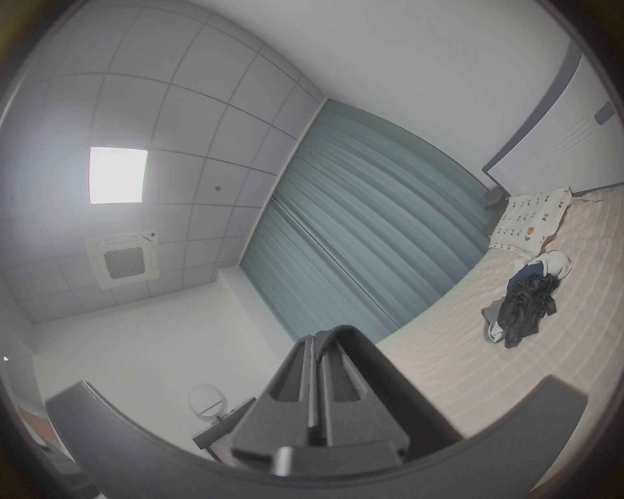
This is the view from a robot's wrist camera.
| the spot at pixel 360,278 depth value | 195.6 cm. |
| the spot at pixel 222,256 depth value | 287.1 cm. |
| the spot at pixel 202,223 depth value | 210.3 cm. |
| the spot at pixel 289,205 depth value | 244.6 cm. |
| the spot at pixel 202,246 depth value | 237.5 cm. |
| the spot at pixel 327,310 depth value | 227.4 cm. |
